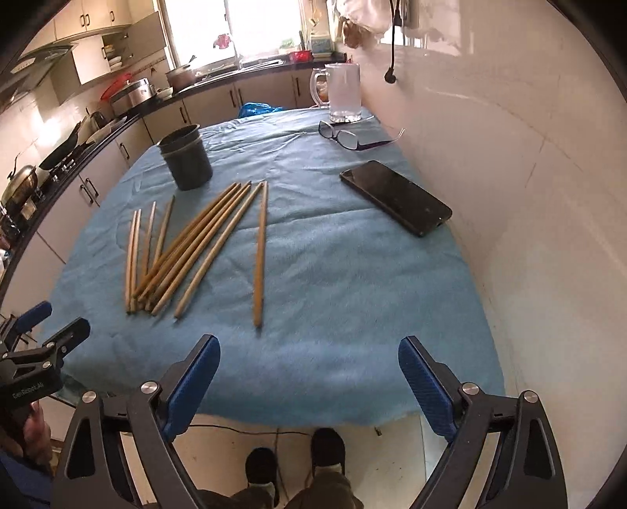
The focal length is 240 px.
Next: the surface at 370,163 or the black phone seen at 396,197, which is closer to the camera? The black phone seen at 396,197 is closest.
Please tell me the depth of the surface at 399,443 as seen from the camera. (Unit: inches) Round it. I'd say 26 inches.
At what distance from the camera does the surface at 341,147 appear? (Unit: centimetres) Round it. Depth: 41 centimetres.
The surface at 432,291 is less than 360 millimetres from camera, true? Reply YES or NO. YES
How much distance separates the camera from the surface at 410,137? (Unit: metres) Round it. It's about 0.58 metres away.
